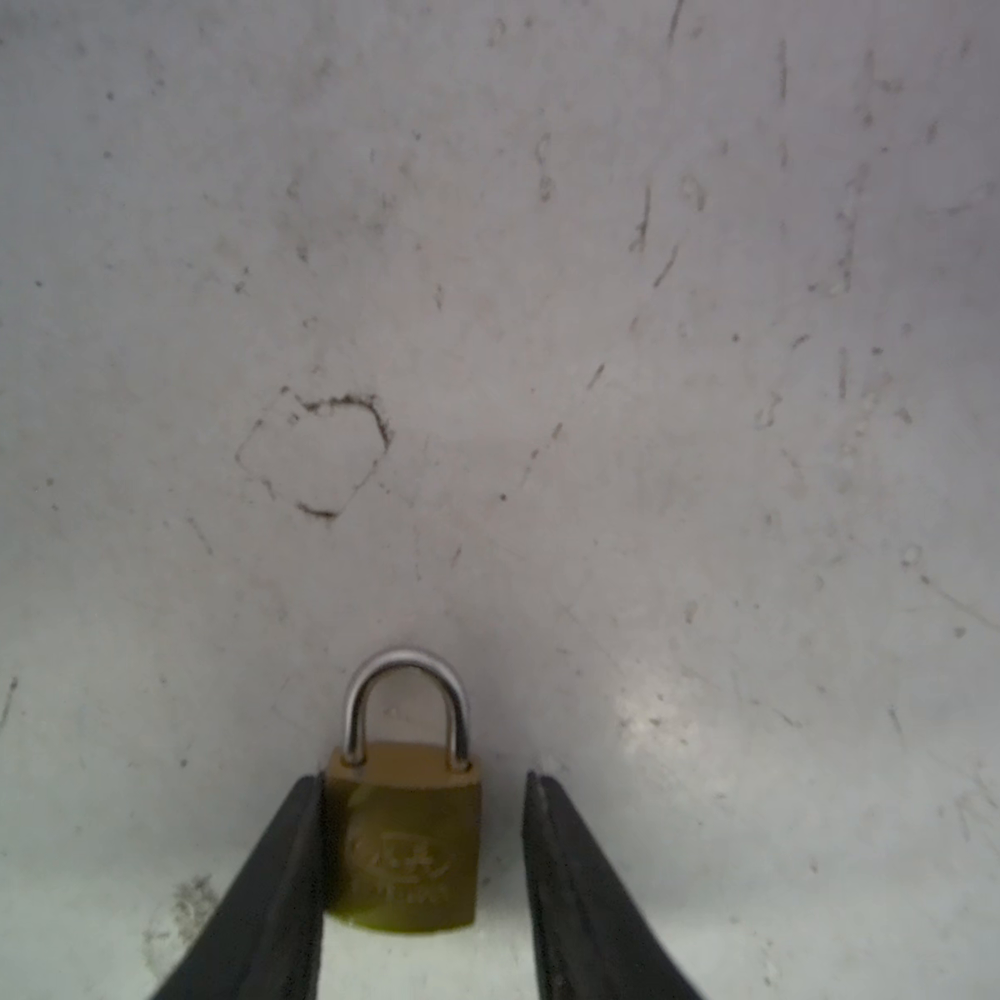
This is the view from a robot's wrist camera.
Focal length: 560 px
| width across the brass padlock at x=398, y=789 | 2.5 centimetres |
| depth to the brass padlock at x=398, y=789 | 8.8 centimetres |
